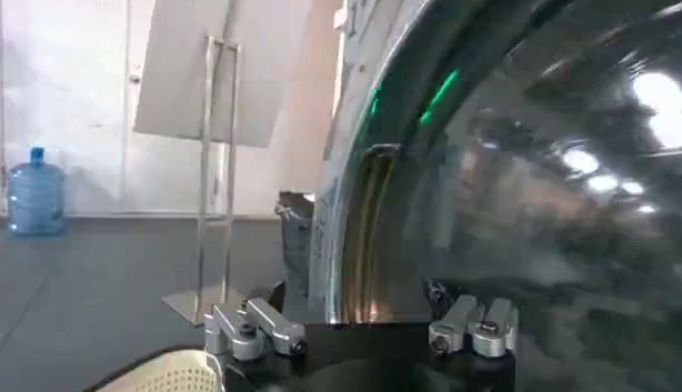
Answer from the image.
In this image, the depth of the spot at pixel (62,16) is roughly 2.48 m.
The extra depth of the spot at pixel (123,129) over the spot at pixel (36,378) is 1.77 m.
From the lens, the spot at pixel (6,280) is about 1.43 m away.
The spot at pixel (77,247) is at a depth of 1.92 m.
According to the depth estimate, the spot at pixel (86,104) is 2.55 m from the camera.
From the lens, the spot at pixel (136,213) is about 2.70 m away.
